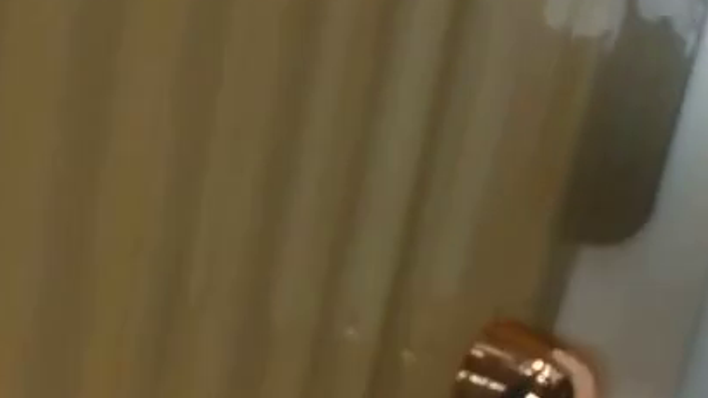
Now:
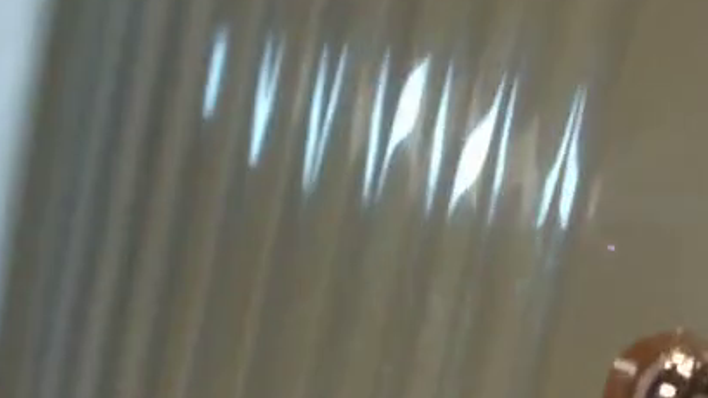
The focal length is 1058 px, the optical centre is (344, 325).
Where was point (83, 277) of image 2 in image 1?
out of view
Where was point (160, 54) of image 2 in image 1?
out of view
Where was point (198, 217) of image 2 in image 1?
out of view
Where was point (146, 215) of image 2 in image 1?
out of view
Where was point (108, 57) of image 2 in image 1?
out of view
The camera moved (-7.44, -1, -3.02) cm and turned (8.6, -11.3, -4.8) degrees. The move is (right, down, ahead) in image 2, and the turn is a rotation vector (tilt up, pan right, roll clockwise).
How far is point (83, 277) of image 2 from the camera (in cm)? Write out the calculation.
In image 1: out of view, so can't triangulate
Estimated depth ~ 44.9 cm
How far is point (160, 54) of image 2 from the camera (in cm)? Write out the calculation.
In image 1: out of view, so can't triangulate
Estimated depth ~ 42.7 cm
